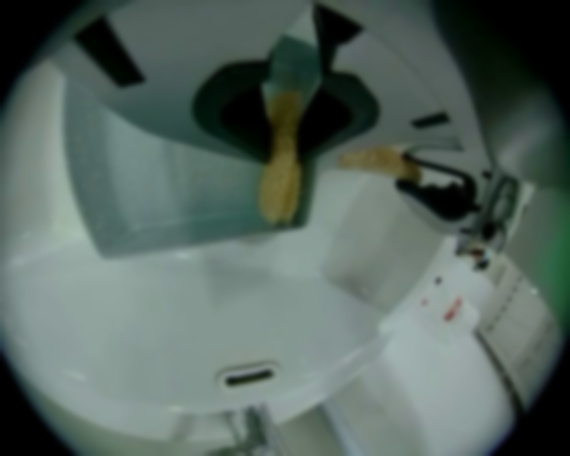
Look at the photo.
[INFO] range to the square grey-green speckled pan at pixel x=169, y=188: 10 cm
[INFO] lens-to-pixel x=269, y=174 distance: 10 cm
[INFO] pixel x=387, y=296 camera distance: 22 cm
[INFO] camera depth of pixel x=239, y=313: 12 cm
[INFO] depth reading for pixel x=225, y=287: 13 cm
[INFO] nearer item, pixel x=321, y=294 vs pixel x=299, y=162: pixel x=299, y=162
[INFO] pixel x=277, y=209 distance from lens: 11 cm
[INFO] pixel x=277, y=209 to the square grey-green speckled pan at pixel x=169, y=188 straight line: 10 cm
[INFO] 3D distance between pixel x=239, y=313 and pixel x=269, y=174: 13 cm
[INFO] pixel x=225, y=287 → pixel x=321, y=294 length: 14 cm
